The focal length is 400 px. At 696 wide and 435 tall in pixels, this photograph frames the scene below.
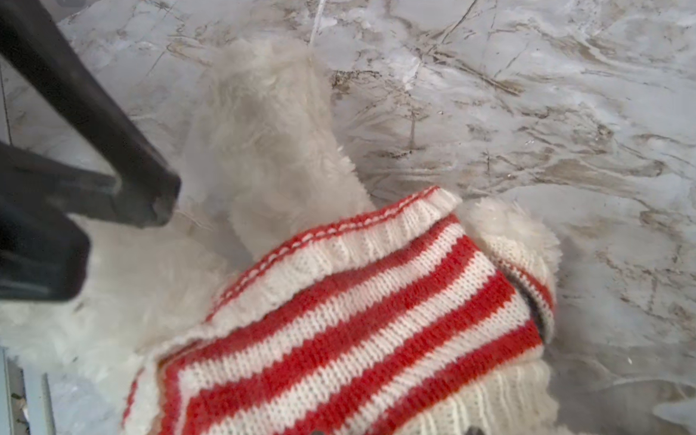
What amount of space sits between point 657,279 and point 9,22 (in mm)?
250

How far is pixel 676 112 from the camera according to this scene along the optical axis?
0.738 ft

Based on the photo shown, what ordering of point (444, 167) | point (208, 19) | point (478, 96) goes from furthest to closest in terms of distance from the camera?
point (208, 19), point (478, 96), point (444, 167)

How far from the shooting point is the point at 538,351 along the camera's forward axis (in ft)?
0.40

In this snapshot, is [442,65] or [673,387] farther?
[442,65]

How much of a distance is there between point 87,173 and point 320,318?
0.07 metres

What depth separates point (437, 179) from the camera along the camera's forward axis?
247 millimetres

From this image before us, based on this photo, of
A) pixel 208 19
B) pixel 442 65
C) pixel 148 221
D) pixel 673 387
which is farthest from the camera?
pixel 208 19

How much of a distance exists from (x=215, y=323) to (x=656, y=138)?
0.829ft

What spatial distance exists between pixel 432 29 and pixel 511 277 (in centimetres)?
24.3

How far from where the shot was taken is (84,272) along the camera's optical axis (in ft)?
0.26

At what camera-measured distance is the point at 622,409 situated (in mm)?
160

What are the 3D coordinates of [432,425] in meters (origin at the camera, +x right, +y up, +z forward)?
(0.022, -0.050, 0.102)

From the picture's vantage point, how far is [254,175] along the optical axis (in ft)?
0.58

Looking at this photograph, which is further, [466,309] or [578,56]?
[578,56]

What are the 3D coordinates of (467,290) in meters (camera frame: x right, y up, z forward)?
(0.040, -0.022, 0.128)

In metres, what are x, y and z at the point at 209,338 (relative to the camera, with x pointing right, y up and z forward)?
(-0.041, -0.034, 0.128)

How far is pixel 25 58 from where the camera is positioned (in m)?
0.10

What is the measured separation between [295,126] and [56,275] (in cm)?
11.5

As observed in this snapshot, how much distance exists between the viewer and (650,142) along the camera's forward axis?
21.9cm

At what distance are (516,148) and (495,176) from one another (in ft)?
0.08

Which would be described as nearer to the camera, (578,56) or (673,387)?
(673,387)

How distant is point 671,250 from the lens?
0.19 meters
